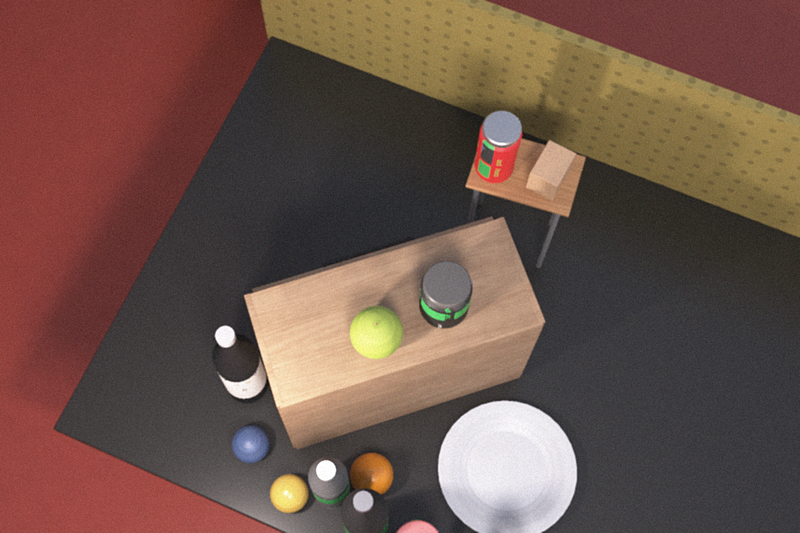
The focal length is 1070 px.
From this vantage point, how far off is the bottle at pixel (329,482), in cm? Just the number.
174
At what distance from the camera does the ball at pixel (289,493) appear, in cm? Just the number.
184
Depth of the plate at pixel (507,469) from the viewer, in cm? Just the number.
192
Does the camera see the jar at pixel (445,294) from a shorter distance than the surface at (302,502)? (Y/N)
Y
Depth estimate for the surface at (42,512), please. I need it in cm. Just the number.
254
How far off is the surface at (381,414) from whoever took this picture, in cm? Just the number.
189
